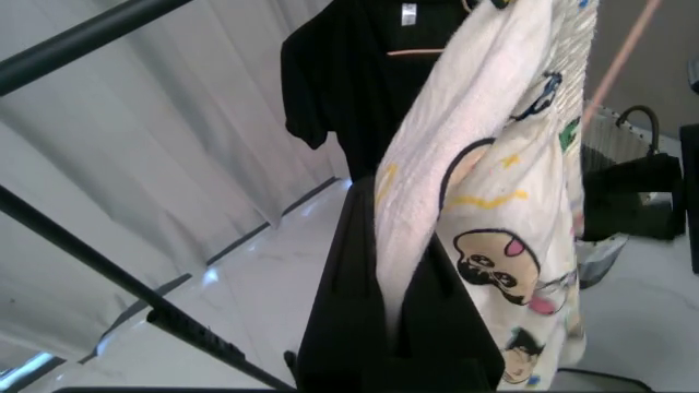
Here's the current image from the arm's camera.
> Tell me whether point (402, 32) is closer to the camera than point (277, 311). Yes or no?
Yes
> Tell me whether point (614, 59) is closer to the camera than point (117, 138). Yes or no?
No
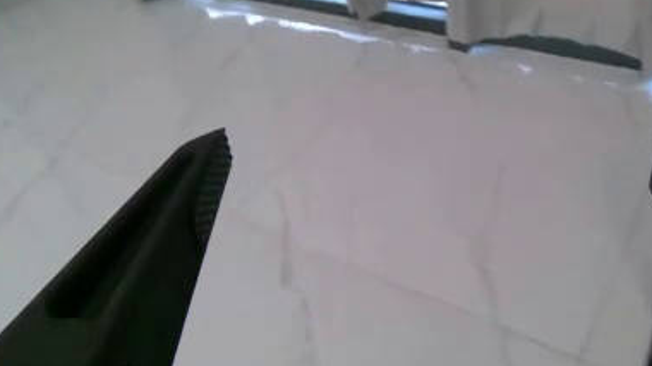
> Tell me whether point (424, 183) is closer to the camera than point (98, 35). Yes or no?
Yes
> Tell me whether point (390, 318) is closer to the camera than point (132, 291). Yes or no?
No
